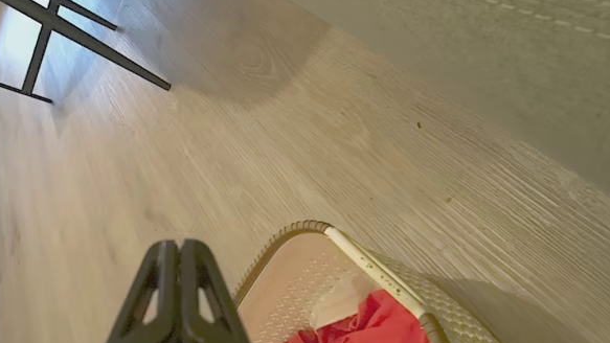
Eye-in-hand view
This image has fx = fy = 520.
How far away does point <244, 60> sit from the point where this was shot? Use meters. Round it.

Approximately 0.91 m.

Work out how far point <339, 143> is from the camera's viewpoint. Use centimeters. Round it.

Approximately 69 cm.

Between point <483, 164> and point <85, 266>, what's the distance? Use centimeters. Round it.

Approximately 101 cm.

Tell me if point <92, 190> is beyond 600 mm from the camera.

Yep.

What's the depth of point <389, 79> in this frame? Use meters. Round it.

Approximately 0.66 m.

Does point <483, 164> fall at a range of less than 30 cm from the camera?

Nope.

